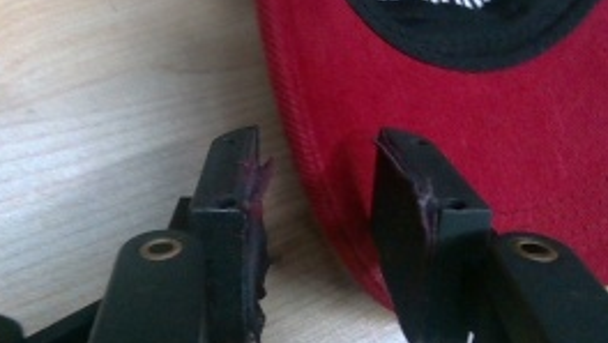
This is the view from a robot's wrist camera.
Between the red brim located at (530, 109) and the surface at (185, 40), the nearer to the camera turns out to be the surface at (185, 40).
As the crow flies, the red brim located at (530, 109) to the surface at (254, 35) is 0.10 m.
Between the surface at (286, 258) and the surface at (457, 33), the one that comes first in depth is the surface at (286, 258).
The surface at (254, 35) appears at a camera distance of 0.16 m.
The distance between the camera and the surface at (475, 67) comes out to 0.17 m.
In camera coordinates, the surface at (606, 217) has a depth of 0.17 m.
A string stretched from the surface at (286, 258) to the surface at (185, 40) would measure 0.07 m.
